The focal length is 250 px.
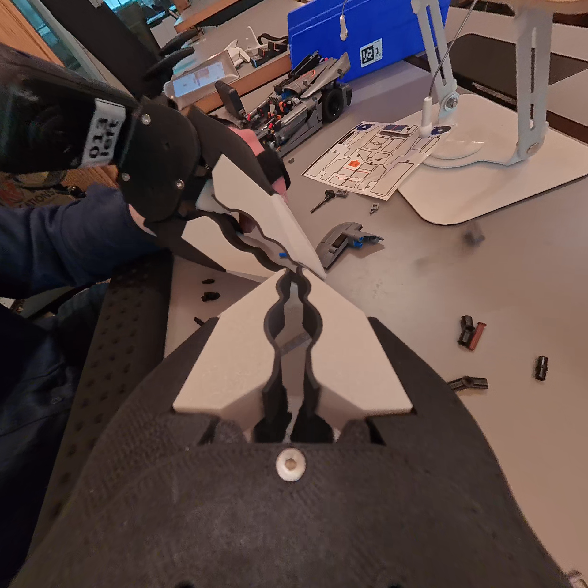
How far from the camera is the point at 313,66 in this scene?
0.426m

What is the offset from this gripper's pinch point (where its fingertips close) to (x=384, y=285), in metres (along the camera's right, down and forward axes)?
(0.089, 0.007, 0.091)

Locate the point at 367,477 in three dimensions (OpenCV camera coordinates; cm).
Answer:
(1.4, 3.5, 4.8)

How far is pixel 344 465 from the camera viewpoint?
4.9 centimetres

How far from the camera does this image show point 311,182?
1.213 feet

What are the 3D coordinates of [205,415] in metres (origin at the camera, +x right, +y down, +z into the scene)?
(-0.022, 0.031, 0.062)

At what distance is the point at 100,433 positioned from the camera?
0.760 ft

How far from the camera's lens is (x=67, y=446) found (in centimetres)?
23.5

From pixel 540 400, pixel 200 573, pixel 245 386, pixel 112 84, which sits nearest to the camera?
pixel 200 573

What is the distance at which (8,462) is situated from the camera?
0.265 meters

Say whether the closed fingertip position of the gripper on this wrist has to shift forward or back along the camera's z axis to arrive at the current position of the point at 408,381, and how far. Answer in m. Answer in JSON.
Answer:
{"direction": "back", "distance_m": 0.082}

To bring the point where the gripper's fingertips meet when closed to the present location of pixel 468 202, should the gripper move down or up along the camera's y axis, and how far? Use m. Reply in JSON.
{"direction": "up", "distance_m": 0.082}

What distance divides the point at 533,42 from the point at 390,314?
224 mm

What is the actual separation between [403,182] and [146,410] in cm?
34.2

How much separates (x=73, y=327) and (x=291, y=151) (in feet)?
1.707

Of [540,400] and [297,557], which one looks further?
[540,400]

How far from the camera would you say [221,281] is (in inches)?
12.57

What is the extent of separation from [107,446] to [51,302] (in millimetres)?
737

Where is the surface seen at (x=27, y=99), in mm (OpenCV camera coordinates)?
(-102, -74, 94)

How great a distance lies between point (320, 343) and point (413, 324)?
0.162 m

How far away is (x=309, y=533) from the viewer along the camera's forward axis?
0.041 m

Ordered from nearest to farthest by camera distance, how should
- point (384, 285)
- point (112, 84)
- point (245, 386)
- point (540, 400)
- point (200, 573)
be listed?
point (200, 573) < point (245, 386) < point (540, 400) < point (384, 285) < point (112, 84)

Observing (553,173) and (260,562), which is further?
(553,173)

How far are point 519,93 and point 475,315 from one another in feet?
0.613

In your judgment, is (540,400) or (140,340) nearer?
(540,400)

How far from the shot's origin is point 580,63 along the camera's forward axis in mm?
321

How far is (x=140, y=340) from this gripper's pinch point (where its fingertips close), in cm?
22.7
